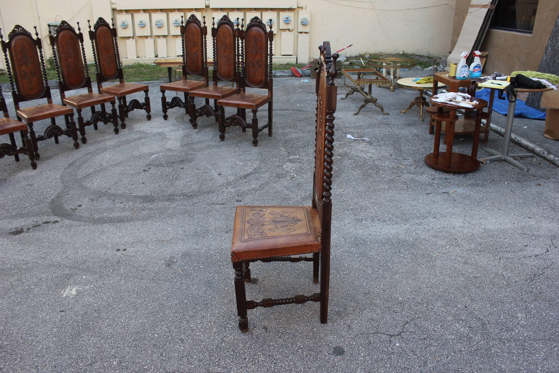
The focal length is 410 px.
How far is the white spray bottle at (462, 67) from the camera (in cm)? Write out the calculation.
Edges: (463, 52), (462, 79)
Real size ≈ 33.4 cm
Apparent size = √((463 - 462)² + (79 - 52)²) = 27 px
Distance = focal length · real size / apparent size = 410 · 33.4 / 27 = 507.2 cm
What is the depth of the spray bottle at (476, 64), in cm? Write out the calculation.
Edges: (475, 50), (475, 78)
Real size ≈ 34.1 cm
Apparent size = 78 - 50 = 28 px
Distance = focal length · real size / apparent size = 410 · 34.1 / 28 = 499.3 cm
